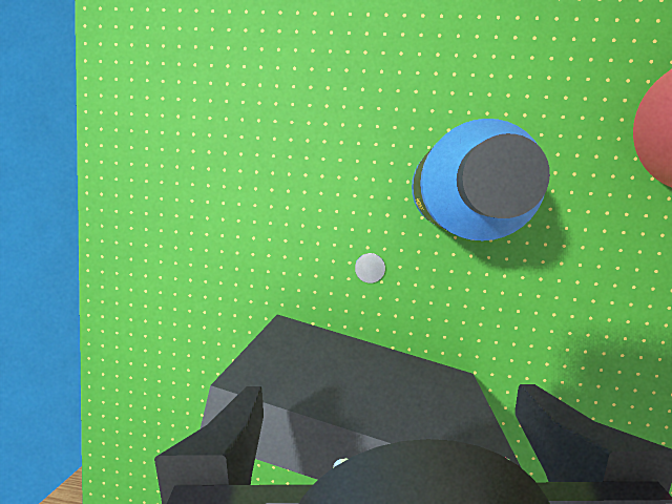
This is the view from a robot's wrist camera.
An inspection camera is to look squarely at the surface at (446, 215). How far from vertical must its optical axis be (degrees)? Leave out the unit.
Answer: 58
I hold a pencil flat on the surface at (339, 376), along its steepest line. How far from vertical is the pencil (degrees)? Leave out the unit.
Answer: 0
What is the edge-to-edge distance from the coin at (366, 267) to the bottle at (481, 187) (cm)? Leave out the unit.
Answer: 3.7
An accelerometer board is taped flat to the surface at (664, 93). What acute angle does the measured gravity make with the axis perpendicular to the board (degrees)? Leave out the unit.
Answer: 83
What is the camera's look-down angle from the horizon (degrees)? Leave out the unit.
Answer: 80
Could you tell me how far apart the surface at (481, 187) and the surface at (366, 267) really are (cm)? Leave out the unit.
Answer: 12.3
